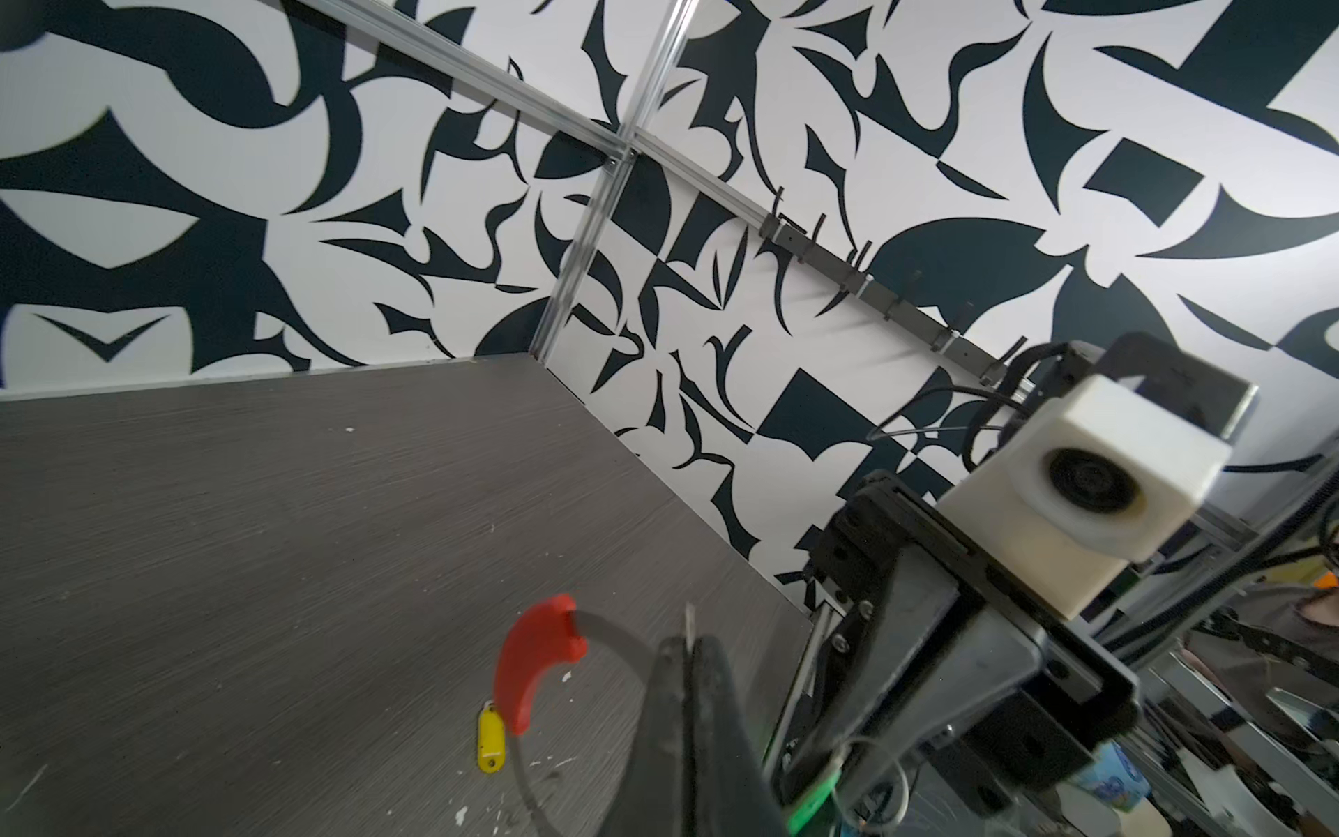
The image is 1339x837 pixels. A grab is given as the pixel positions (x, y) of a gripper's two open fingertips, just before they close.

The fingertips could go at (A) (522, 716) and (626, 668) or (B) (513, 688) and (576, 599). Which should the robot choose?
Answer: B

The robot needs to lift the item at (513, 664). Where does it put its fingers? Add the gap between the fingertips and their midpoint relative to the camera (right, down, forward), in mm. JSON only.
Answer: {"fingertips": [[511, 610], [589, 670]], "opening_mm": 70, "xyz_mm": [-100, 164, 340]}

